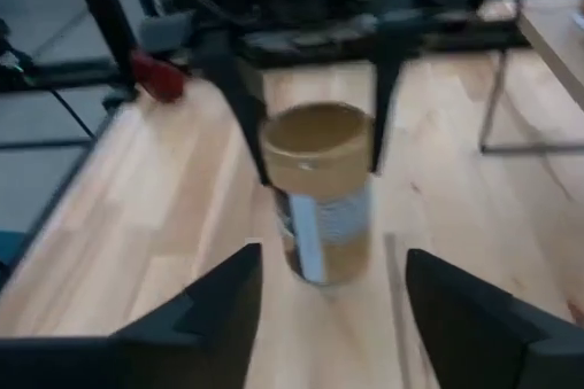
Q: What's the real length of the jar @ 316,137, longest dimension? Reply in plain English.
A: Approximately 0.108 metres.
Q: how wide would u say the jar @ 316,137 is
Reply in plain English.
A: 0.051 metres wide.
